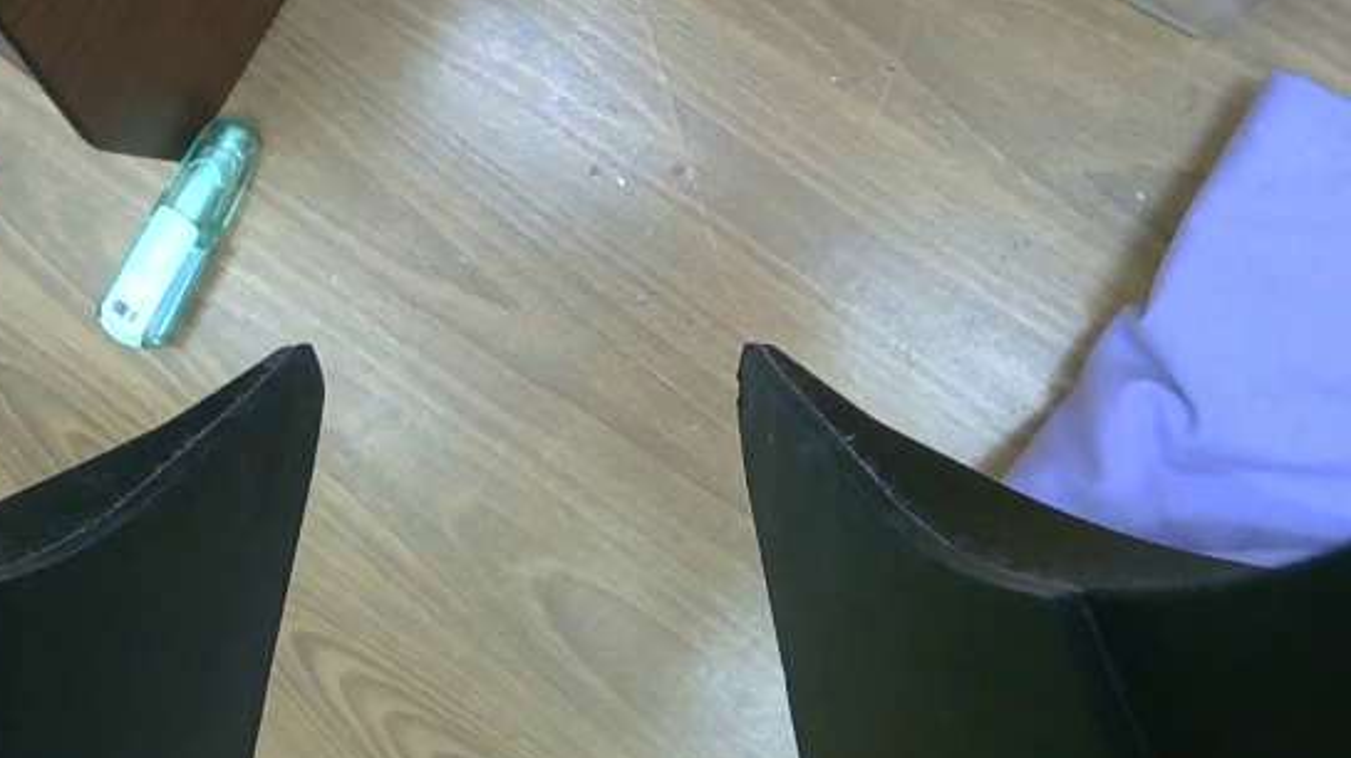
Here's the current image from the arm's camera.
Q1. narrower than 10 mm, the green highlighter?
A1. nope

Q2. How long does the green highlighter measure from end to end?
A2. Around 87 mm long.

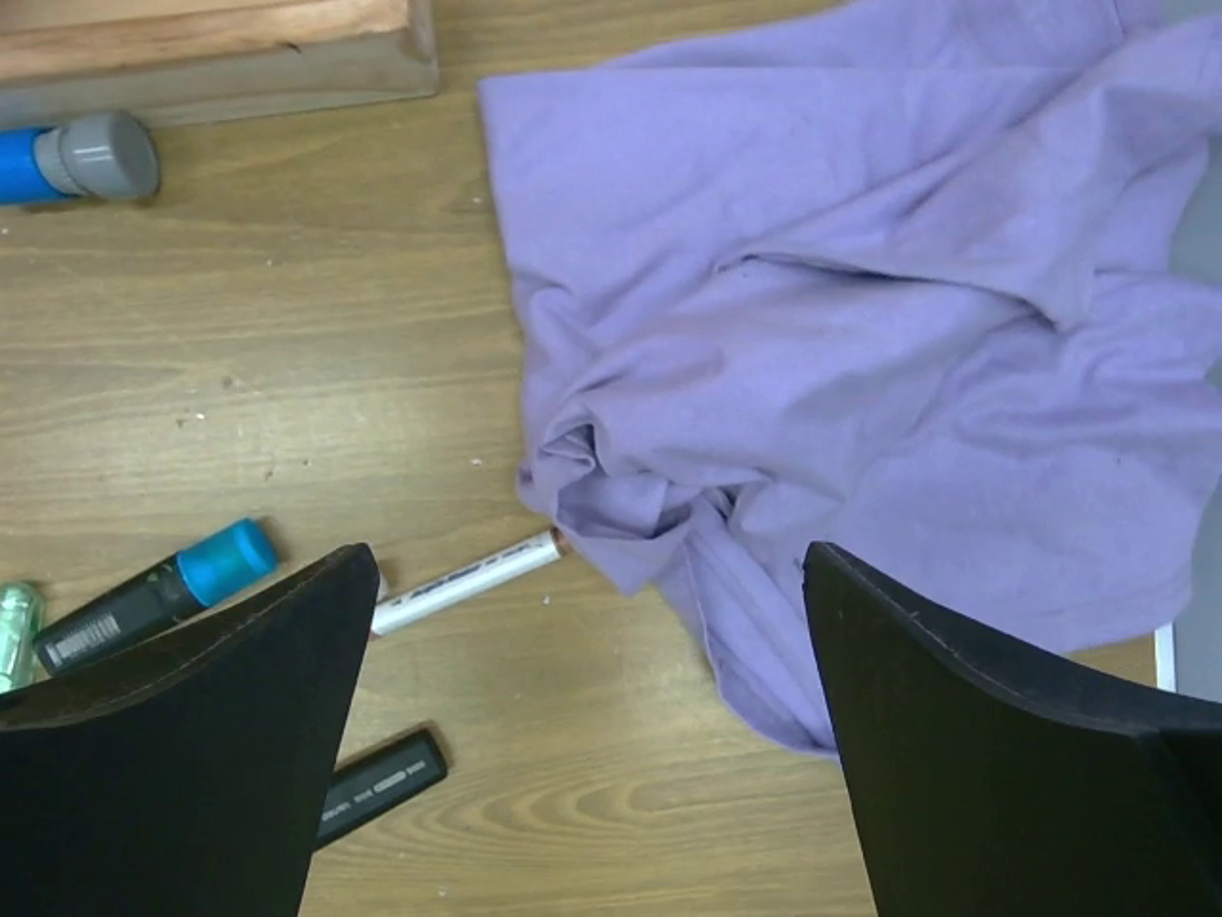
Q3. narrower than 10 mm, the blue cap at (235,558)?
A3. nope

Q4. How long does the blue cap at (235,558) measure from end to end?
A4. Around 38 mm long.

